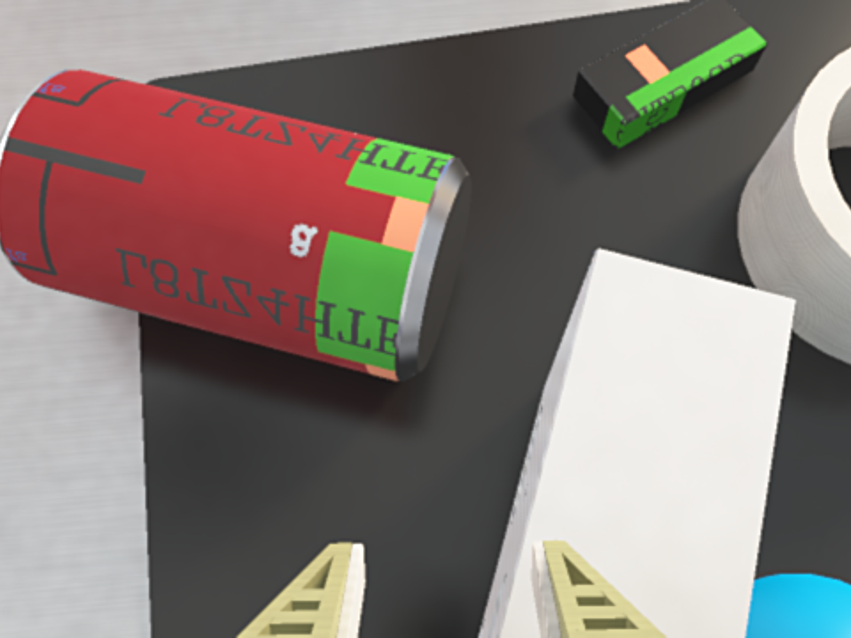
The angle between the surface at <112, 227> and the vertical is 49°.
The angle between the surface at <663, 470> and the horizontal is 0°.
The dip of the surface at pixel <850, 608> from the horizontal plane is 49°.
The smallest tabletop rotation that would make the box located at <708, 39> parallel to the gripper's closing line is 32°.
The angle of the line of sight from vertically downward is 21°.
